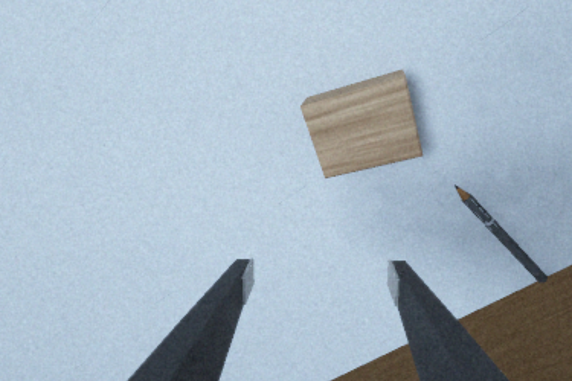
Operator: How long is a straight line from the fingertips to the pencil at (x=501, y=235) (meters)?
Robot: about 0.179 m
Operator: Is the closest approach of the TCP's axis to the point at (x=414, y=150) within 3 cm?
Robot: nope
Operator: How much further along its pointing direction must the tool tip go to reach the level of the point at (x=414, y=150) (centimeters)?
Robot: about 8.4 cm
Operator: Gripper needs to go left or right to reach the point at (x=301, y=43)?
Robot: left
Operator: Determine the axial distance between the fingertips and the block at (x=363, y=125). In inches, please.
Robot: about 3.3 in
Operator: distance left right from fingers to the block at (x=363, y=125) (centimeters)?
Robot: 2.7 cm to the right
